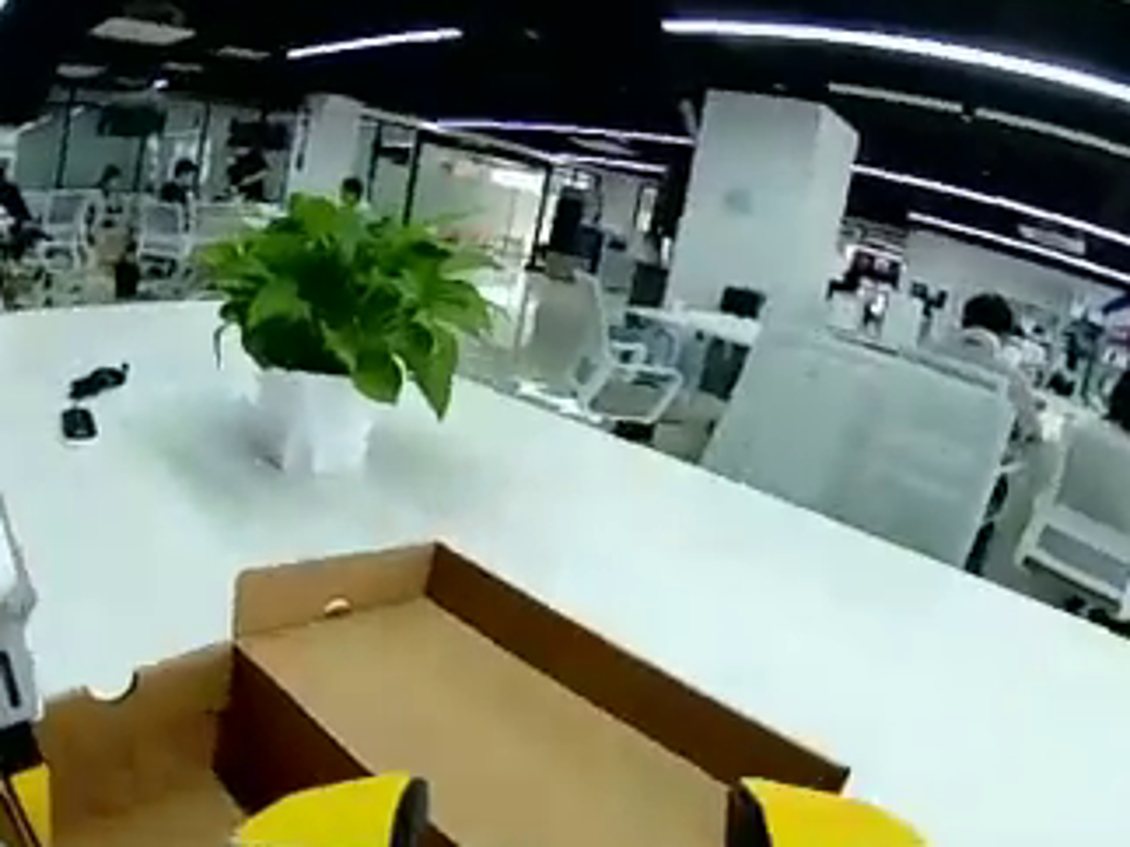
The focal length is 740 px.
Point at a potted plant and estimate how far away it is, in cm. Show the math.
Location: (348, 302)
Edge pixels: (255, 358), (468, 278)
Apparent span = sqrt((468 - 255)^2 + (358 - 278)^2) = 228 px
Physical span: about 25.6 cm
Distance = focal length * physical span / apparent span = 740 * 25.6 / 228 = 83.1 cm
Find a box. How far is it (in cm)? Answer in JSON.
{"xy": [575, 764], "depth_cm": 34.3}
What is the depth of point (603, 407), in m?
3.139
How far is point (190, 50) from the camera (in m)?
4.868
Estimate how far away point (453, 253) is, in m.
0.814
